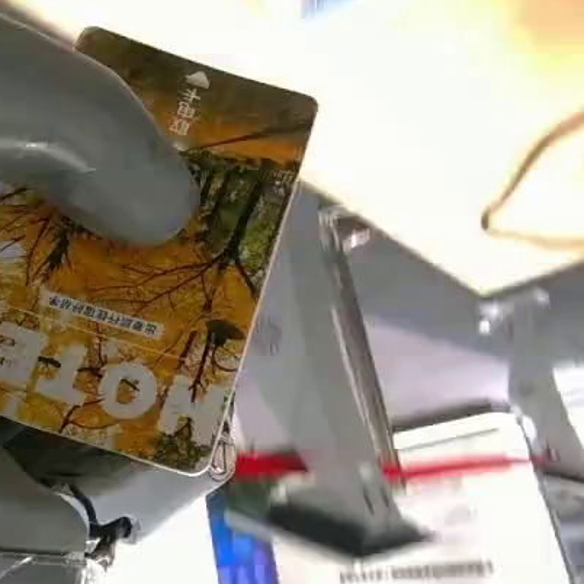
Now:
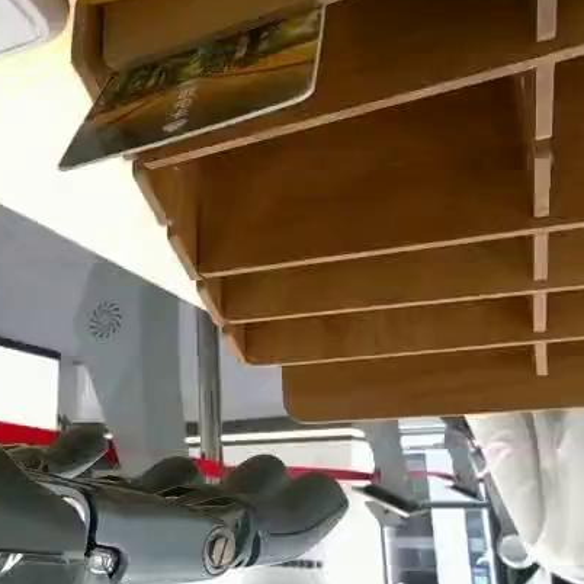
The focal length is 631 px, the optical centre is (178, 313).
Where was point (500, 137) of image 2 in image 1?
out of view
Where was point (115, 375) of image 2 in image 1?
[288, 389]
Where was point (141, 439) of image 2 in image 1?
[329, 448]
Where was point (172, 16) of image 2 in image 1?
out of view
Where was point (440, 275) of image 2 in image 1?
out of view
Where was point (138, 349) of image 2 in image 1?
[307, 359]
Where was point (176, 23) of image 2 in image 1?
out of view
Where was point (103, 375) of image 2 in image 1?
[275, 391]
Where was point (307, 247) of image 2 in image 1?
out of view
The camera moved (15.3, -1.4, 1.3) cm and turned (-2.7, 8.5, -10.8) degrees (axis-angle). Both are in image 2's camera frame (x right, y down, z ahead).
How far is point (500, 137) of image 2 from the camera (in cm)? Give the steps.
In image 1: out of view, so can't triangulate
Depth ≈ 17.7 cm
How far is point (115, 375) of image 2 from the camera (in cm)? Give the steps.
In image 1: (288, 389)
Lens distortion: small
With the camera's turn undone = (288, 389) rotated by (2.7, -8.5, 10.8) degrees = (180, 368)
Disparity in x = 180 − 115 = 65 px
Pixels from centre = 180 − 178 = 2 px
Depth = (focal length × move right − pixels from centre × move ahead) / disparity = (631 × 15.3 − 2 × 1.3) / 65 = (9654.3 − 2.6) / 65 = 9651.7 / 65 = 148.5 cm
